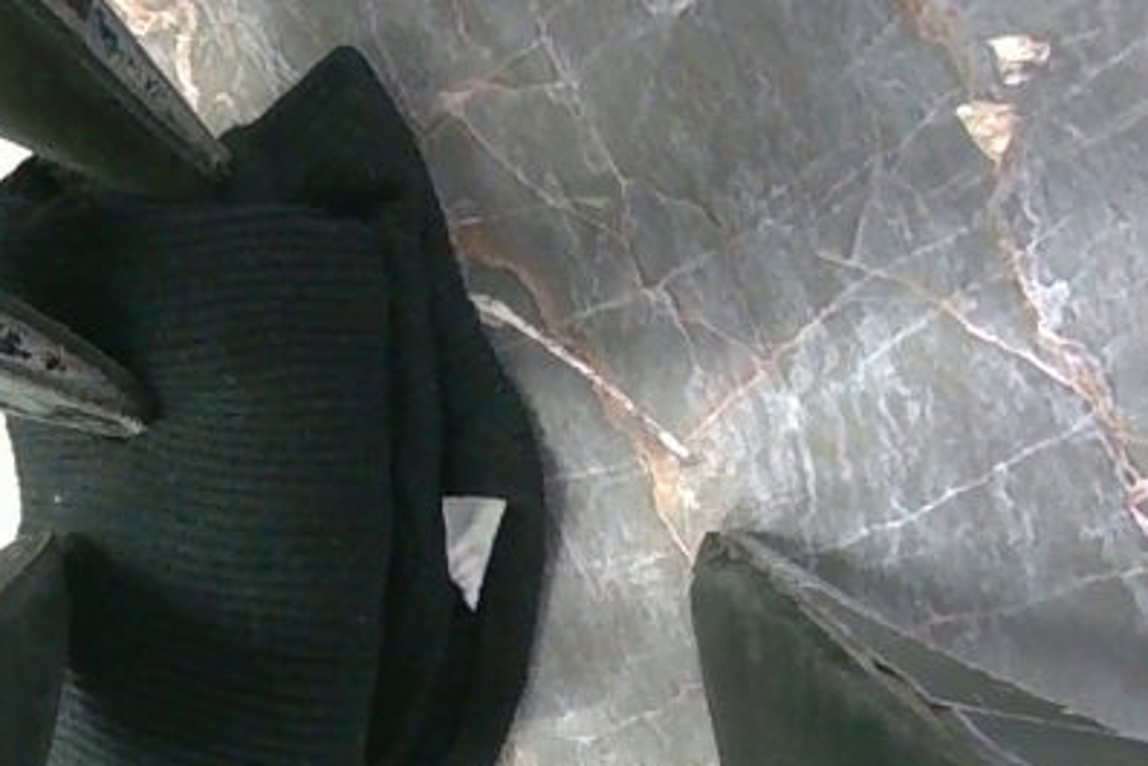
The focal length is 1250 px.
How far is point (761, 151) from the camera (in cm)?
14.1
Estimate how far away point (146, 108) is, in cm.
13.4
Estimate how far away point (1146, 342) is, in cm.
12.7
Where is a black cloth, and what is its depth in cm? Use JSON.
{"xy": [296, 683], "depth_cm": 13.8}
